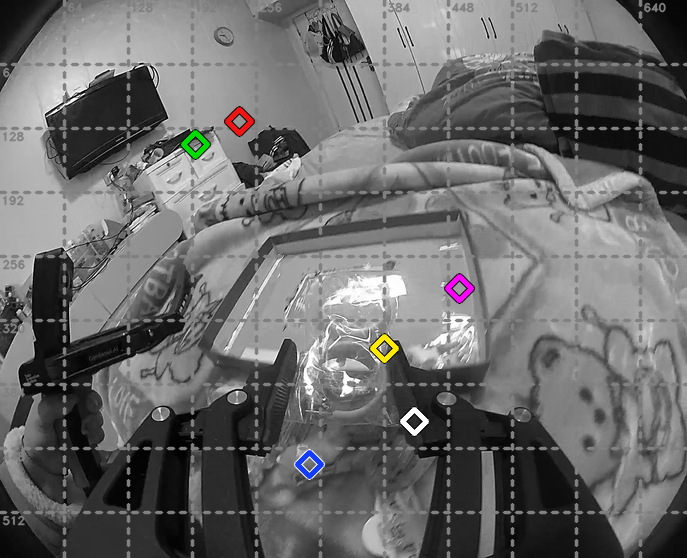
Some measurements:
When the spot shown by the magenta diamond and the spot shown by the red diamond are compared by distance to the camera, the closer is the spot shown by the magenta diamond.
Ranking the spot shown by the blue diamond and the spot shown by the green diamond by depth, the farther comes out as the spot shown by the green diamond.
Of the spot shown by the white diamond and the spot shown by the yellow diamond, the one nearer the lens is the spot shown by the white diamond.
